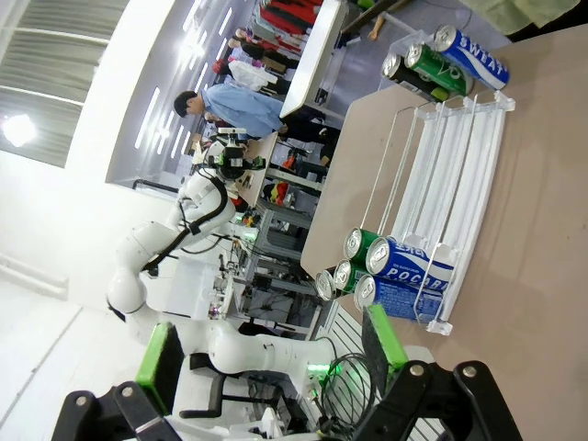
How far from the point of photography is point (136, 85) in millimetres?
3699

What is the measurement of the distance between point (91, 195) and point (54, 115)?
125.8 cm

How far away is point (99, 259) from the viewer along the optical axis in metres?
3.886

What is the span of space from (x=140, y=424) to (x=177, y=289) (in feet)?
12.544

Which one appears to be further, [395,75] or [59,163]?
[59,163]

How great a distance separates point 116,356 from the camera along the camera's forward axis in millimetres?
3285

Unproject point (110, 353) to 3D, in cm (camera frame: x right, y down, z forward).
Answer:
(-203.0, 140.6, 329.3)

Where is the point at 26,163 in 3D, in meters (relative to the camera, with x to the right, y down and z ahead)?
(-3.507, -0.902, 3.448)

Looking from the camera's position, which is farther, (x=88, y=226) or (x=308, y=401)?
(x=88, y=226)

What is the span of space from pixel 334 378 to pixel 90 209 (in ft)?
12.995

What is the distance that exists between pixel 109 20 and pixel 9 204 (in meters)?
2.842

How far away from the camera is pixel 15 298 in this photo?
3360 millimetres

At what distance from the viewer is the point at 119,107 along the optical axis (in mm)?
3687

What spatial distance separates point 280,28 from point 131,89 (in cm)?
209.8

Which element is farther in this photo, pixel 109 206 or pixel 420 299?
pixel 109 206

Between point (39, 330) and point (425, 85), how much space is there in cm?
431.0

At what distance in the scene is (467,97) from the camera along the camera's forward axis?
0.591 m

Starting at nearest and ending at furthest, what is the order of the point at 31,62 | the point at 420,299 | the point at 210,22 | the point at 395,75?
the point at 420,299, the point at 395,75, the point at 31,62, the point at 210,22

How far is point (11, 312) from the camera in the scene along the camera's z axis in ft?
10.066

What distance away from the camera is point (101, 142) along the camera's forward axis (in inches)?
145.70

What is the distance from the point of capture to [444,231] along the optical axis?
2.050 feet

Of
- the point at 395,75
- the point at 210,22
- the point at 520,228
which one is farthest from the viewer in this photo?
the point at 210,22

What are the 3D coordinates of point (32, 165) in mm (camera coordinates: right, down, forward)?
(-3397, -859, 3483)
